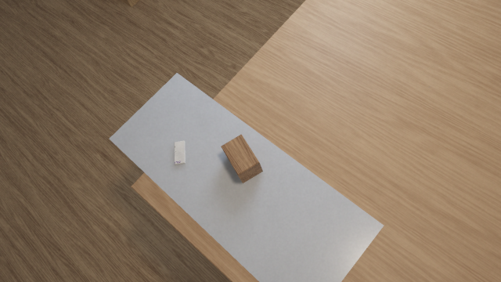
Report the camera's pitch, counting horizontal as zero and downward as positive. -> 63°
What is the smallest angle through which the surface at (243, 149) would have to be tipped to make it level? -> 0°
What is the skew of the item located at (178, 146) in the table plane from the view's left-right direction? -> 84°
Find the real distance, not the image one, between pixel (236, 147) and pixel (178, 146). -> 162 millimeters
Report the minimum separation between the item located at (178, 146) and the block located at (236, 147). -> 97 millimeters
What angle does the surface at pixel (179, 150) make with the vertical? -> 89°
